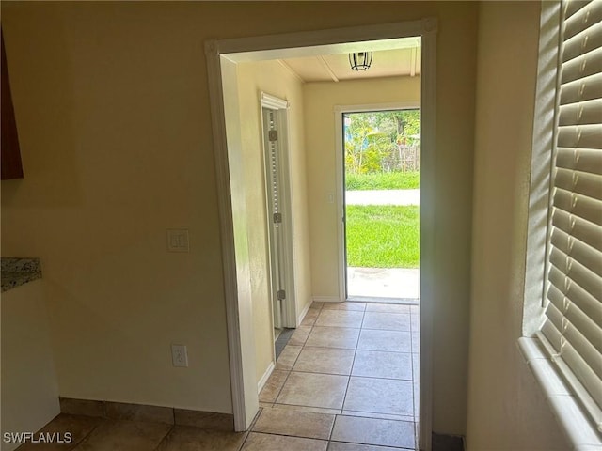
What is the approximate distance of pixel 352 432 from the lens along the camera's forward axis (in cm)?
221

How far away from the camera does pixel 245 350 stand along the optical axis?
2258mm

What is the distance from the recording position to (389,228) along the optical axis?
4.77 metres

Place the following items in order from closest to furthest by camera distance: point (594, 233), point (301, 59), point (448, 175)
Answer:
point (594, 233) → point (448, 175) → point (301, 59)

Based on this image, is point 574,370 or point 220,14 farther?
point 220,14

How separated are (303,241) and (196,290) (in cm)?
192

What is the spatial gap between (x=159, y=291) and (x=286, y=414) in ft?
3.43

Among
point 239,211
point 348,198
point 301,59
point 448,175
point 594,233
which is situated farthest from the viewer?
point 348,198

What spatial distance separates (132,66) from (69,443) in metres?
2.04

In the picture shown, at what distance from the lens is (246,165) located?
2.46m

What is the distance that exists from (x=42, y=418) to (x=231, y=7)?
8.06 feet

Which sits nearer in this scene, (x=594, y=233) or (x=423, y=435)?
(x=594, y=233)

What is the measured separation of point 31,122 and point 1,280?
33.4 inches

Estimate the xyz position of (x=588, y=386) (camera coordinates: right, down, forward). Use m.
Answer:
(0.54, 0.30, 0.76)

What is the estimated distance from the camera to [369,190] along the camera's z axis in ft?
14.5

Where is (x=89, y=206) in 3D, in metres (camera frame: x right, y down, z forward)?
(-1.14, -0.10, 2.19)

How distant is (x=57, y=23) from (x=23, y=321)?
1585 millimetres

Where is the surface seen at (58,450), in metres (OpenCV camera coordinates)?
(-1.29, 1.20, 2.16)

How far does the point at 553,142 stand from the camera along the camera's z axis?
922 mm

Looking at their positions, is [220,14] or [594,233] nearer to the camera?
[594,233]

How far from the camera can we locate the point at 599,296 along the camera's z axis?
73cm

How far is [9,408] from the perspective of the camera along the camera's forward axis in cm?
212

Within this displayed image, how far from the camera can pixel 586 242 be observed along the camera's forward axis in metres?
0.78
